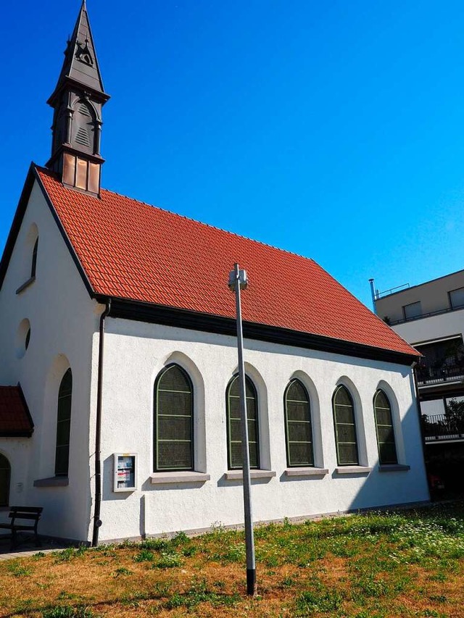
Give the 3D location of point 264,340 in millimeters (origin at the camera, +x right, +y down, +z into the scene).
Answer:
(980, 926, 16250)

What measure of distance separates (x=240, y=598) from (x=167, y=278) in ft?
31.0

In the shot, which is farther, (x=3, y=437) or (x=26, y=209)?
(x=26, y=209)

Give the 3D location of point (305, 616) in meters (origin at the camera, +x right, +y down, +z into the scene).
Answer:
(0.89, 3.74, 6.64)

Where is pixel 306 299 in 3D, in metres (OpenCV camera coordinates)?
(2.73, -0.35, 20.12)

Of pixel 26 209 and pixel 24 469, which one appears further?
pixel 26 209

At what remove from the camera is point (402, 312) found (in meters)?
41.4

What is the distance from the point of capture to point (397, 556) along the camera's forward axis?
31.9 feet

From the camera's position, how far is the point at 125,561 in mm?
9820

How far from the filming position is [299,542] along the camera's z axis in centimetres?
1148

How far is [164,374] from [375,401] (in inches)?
348

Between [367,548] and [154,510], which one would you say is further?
[154,510]

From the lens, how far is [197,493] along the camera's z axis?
13406mm

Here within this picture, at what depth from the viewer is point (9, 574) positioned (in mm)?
8984

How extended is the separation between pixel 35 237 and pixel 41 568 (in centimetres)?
1054

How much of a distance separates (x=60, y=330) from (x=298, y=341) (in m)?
7.16

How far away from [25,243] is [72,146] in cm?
336

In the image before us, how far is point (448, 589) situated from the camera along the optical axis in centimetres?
771

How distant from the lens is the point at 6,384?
53.9ft

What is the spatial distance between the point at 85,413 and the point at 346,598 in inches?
280

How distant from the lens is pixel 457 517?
14367 mm

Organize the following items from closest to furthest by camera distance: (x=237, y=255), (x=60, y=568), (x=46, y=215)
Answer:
1. (x=60, y=568)
2. (x=46, y=215)
3. (x=237, y=255)

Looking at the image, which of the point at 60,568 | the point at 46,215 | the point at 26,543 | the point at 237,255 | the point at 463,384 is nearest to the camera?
the point at 60,568
